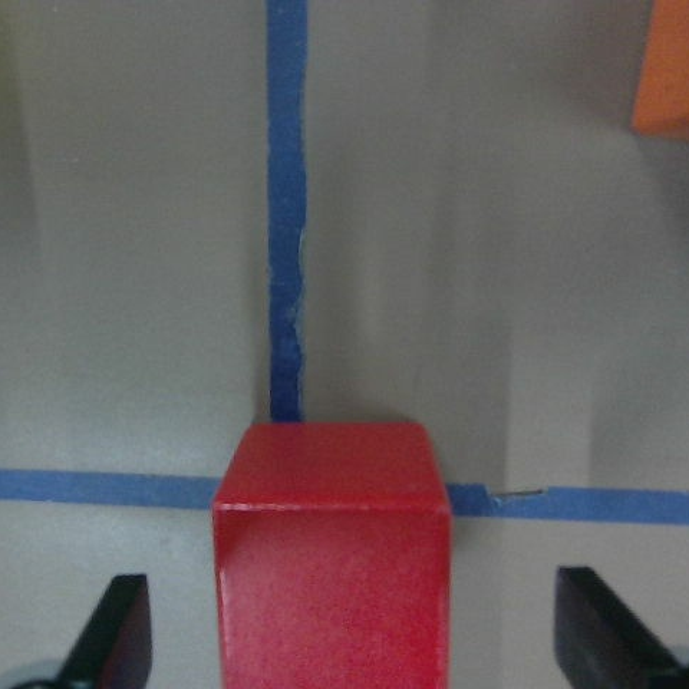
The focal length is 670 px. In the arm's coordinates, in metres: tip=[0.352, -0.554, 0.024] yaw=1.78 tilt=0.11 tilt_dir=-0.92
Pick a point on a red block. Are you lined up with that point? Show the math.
Red block: pixel (332, 551)
Going straight down, the gripper lands at: (347, 584)
Gap right in the picture ≈ -0.002 m
Gap up in the picture ≈ 0.019 m
Picture right, in the arm's axes = (cos(yaw), sin(yaw)) = (cos(1.78), sin(1.78)) = (-0.208, 0.978)
Picture up, in the arm's axes = (-sin(yaw), cos(yaw)) = (-0.978, -0.208)
Move = gap right · picture right + gap up · picture up = -0.002 · (-0.208, 0.978) + 0.019 · (-0.978, -0.208) = (-0.018, -0.006) m
Goal = tip + move = (0.352, -0.554) + (-0.018, -0.006) = (0.334, -0.560) m
Length of the move = √((-0.018)² + (-0.006)²) = 0.019 m
Lined up (within 0.02 m)? 0.019 < 0.02, so yes
